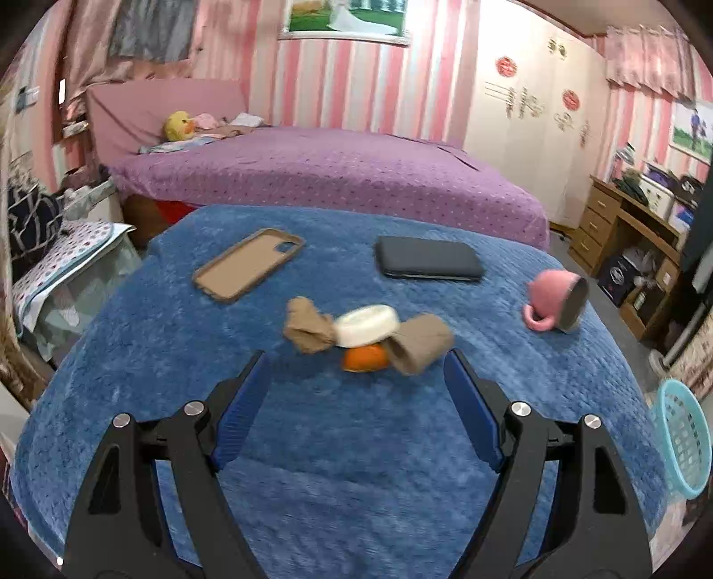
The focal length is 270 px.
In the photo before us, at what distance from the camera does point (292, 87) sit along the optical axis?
226.8cm

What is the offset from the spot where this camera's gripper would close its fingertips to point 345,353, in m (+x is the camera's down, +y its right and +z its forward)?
(0.025, -0.009, 0.102)

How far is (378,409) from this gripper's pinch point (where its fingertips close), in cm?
10.0

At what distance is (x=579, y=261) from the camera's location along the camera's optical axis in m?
1.731

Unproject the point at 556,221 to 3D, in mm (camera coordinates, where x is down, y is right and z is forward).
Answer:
(-639, 2060, 2231)

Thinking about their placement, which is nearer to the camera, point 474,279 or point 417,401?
point 417,401

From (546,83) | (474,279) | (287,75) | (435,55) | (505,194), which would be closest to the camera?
(474,279)

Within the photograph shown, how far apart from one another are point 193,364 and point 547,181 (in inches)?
113.48

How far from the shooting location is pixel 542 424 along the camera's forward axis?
0.201 feet

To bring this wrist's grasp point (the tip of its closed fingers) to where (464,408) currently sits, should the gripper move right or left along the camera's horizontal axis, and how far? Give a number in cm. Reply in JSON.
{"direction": "right", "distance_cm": 4.1}

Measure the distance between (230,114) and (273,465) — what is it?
287.9 centimetres

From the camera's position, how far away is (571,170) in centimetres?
191.8

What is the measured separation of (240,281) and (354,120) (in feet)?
8.987

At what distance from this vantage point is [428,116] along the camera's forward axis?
2380 millimetres

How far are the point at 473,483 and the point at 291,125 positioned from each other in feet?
10.123

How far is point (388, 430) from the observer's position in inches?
7.44

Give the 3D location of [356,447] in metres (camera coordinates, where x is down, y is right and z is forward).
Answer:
(0.119, 0.000, 0.176)

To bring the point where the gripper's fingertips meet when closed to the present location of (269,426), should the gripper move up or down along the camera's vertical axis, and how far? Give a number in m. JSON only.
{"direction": "down", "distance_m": 0.073}

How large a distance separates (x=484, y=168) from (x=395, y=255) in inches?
53.66

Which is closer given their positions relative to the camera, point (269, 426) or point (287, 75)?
point (269, 426)

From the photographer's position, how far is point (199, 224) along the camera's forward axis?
1.296 ft

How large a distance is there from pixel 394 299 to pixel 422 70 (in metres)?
2.851

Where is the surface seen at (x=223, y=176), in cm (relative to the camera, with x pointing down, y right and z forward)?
(-41.9, -52.0, 93.0)

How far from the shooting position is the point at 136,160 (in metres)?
0.985

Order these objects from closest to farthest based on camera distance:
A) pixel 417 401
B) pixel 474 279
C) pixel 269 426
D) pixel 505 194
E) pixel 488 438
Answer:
1. pixel 488 438
2. pixel 269 426
3. pixel 417 401
4. pixel 474 279
5. pixel 505 194

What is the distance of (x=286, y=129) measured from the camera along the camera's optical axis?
2002 mm

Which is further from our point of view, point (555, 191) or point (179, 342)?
point (555, 191)
